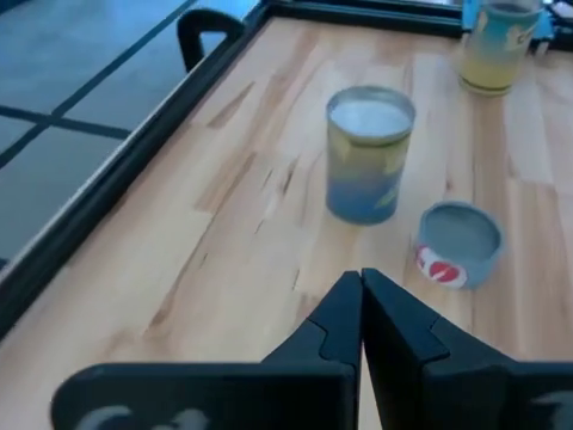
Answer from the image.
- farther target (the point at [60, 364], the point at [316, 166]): point at [316, 166]
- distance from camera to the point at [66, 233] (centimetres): 34.1
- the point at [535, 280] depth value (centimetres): 29.2
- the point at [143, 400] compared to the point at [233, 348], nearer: point at [143, 400]
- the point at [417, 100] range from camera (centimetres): 46.1
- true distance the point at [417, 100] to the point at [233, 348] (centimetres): 35.7
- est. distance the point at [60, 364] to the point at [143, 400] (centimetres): 29.5
